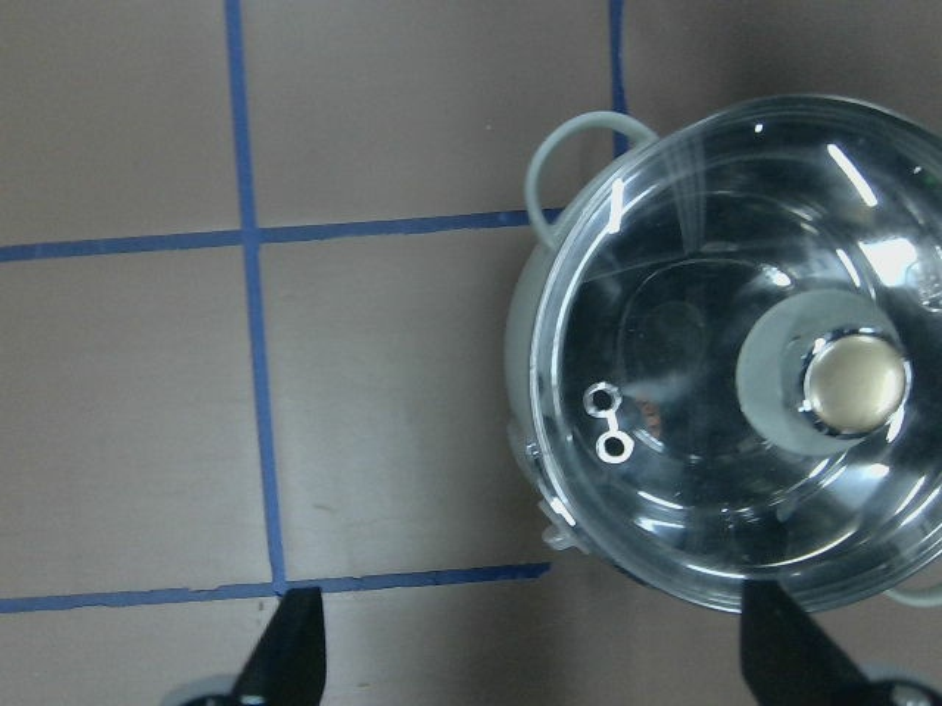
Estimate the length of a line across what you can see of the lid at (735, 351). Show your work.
True size ~ 23.4 cm
Opposite edges: (735, 108), (735, 609)
Apparent size = 609 - 108 = 501 px
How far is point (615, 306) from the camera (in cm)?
35.2
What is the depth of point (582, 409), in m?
0.36
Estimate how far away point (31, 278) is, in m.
0.43
